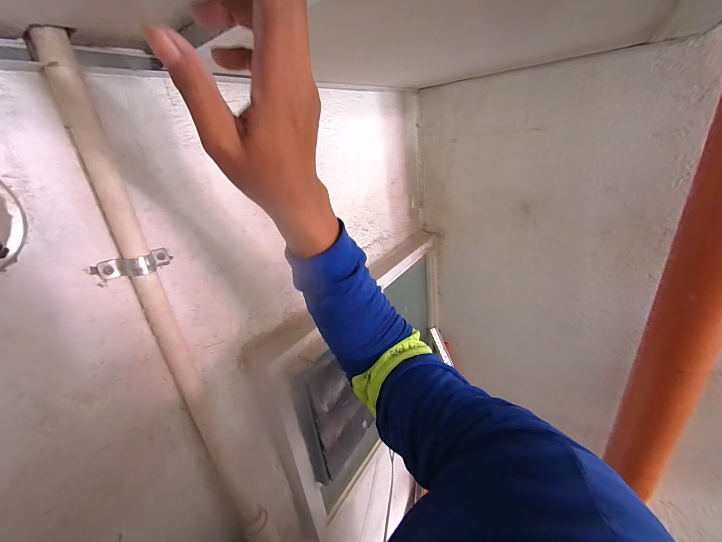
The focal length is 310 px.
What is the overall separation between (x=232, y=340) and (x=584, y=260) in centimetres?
80.9

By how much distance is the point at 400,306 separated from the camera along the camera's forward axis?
94.5cm

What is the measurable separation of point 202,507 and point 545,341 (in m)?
0.91

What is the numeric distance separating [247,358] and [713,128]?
0.84m

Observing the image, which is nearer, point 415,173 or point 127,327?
point 127,327

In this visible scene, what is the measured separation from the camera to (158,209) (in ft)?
1.22

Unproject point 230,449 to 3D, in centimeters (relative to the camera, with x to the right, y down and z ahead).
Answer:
(-20.8, 28.3, 48.6)

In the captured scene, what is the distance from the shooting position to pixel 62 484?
0.33 meters

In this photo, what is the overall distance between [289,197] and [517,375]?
102.2cm

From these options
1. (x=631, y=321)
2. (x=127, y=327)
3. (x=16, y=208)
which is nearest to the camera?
(x=16, y=208)

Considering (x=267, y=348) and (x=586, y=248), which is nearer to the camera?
(x=267, y=348)

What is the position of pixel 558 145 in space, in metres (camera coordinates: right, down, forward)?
(0.453, -0.288, 0.700)

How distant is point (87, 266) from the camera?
0.32 metres

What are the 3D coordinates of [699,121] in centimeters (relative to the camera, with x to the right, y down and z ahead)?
(60.7, -26.9, 54.9)

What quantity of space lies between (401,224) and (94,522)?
804 mm

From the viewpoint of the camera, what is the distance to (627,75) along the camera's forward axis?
582mm

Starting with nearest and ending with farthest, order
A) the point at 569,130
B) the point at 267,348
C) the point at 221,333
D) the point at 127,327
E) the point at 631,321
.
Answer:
the point at 127,327 → the point at 221,333 → the point at 267,348 → the point at 569,130 → the point at 631,321

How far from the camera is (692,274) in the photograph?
54.0 centimetres

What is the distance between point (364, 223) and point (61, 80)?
547 millimetres

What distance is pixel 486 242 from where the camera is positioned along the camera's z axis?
0.89 m

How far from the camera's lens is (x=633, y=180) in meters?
0.64

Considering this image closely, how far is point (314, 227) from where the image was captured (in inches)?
9.59

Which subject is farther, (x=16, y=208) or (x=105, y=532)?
(x=105, y=532)
